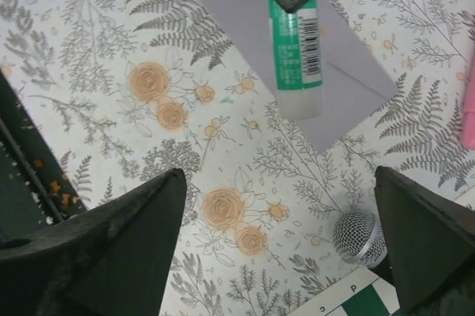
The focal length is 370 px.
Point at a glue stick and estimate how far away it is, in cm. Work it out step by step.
Pixel: (294, 26)
Opposite edges: (293, 13), (301, 118)
Size in pixels = √((301 - 293)² + (118 - 13)²) = 105 px
Actual size ≈ 4.0 cm
Depth = focal length × actual size / size in pixels = 370 × 4.0 / 105 = 14.1 cm
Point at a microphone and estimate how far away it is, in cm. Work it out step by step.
Pixel: (359, 245)
Opposite edges: (354, 264), (367, 213)
Size in pixels = √((367 - 354)² + (264 - 213)²) = 53 px
Actual size ≈ 4.7 cm
Depth = focal length × actual size / size in pixels = 370 × 4.7 / 53 = 32.8 cm
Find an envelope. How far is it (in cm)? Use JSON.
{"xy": [359, 86], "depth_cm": 39.0}
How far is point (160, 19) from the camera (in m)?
0.378
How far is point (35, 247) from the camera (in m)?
0.070
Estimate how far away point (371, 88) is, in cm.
39.1
